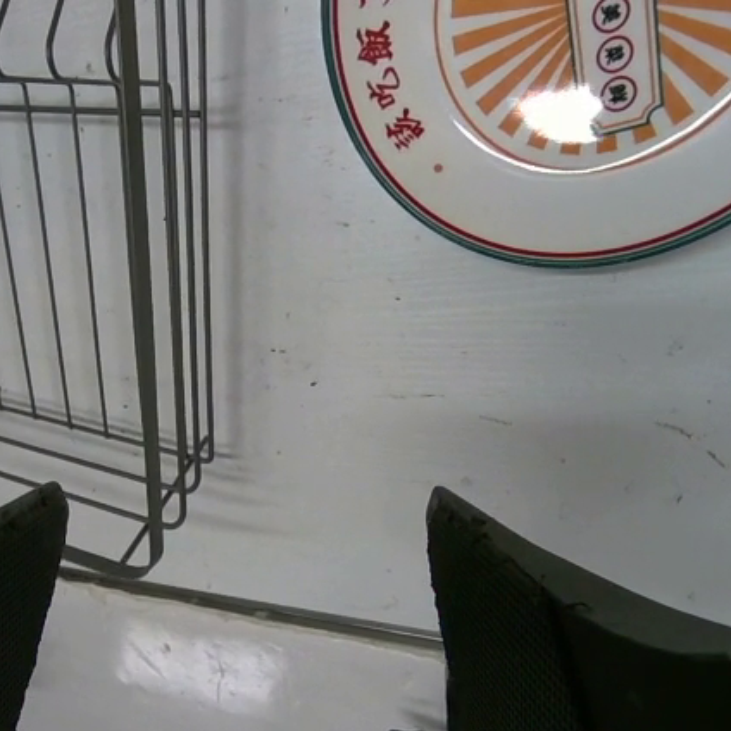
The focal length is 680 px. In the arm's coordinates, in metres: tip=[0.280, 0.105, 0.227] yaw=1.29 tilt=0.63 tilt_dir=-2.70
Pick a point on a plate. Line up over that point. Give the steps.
Plate: at (583, 121)
Where the gripper would land: (454, 292)
Gap right in the image ~ 0.045 m
Gap up in the image ~ 0.076 m
Image right, in the arm's axes = (cos(yaw), sin(yaw)) = (cos(1.29), sin(1.29)) = (0.277, 0.961)
Image up, in the arm's axes = (-sin(yaw), cos(yaw)) = (-0.961, 0.277)
Move = gap right * image right + gap up * image up = 0.045 * (0.277, 0.961) + 0.076 * (-0.961, 0.277) = (-0.061, 0.064) m
Target = tip + move = (0.280, 0.105) + (-0.061, 0.064) = (0.219, 0.169) m
Length of the move = sqrt((-0.061)**2 + 0.064**2) = 0.088 m
Lined up before moving (within 0.02 m)? 0.088 >= 0.02, so no
